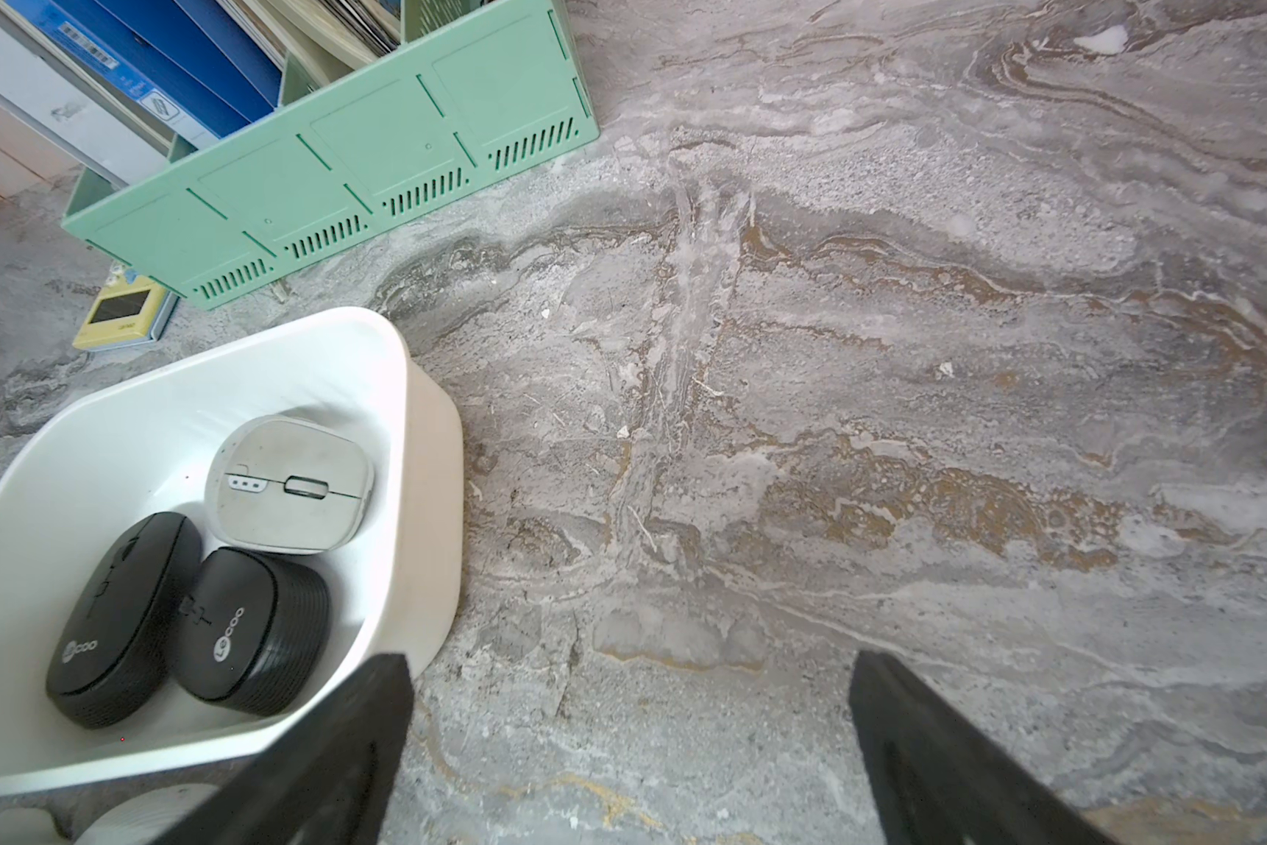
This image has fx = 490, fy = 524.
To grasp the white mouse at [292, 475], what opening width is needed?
Approximately 3 inches
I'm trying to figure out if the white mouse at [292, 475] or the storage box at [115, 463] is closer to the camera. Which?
The white mouse
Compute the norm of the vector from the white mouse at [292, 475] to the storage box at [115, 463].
Approximately 5 inches
